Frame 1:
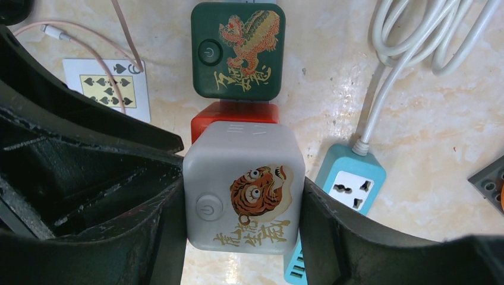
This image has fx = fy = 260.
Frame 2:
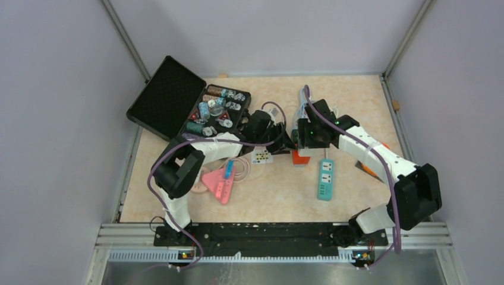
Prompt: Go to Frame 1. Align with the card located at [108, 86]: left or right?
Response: left

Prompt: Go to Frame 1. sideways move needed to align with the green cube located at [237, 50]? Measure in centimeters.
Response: left: 0.4

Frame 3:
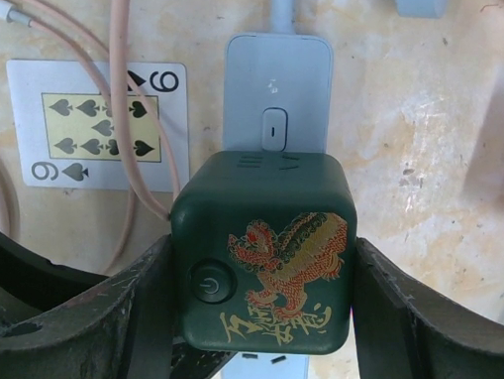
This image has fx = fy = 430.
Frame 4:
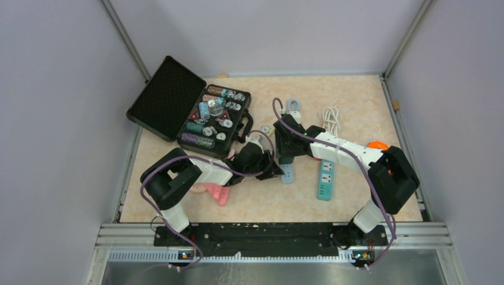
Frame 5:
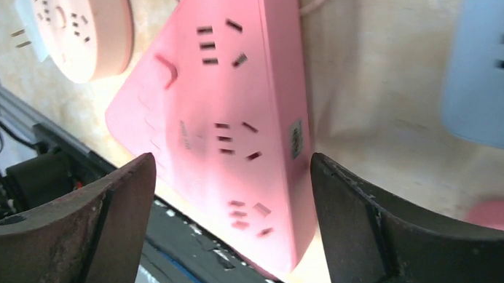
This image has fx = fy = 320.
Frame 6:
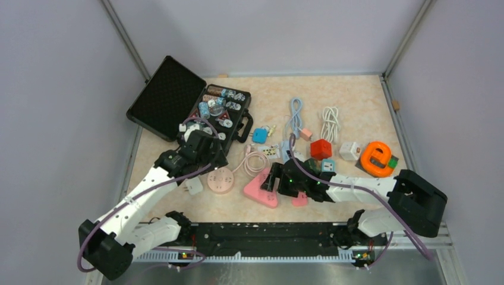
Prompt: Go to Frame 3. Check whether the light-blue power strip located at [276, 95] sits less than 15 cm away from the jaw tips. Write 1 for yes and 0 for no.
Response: 1

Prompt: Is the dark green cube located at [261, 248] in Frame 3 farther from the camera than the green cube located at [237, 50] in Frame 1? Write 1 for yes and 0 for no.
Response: 0

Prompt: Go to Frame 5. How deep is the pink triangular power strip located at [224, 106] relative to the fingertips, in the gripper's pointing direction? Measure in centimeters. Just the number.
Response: 0.8

